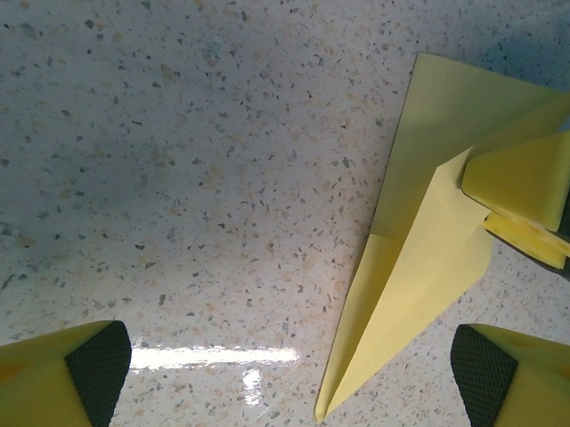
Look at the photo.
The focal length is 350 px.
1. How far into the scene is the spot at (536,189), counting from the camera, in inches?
4.7 inches
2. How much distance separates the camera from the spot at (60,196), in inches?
4.5 inches
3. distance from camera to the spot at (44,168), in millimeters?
111 millimeters
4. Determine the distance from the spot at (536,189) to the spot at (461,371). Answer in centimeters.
7.1 centimeters
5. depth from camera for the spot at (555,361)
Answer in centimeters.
6.9 centimeters
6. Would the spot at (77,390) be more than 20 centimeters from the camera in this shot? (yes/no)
no
